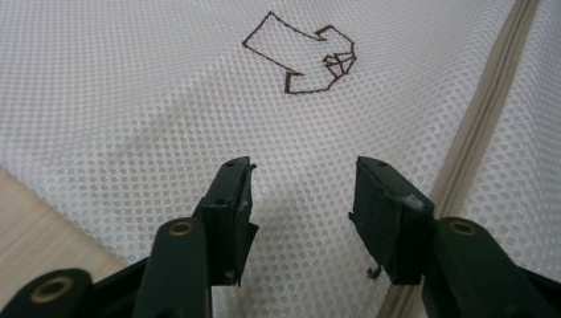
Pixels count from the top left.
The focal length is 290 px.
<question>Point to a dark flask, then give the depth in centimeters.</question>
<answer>Not found.</answer>
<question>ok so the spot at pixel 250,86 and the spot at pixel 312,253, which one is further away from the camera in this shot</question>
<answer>The spot at pixel 250,86.</answer>
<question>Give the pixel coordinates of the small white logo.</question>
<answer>No small white logo in this image.</answer>
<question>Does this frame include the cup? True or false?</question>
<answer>False.</answer>
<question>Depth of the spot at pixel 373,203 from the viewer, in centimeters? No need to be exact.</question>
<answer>Roughly 8 cm.</answer>
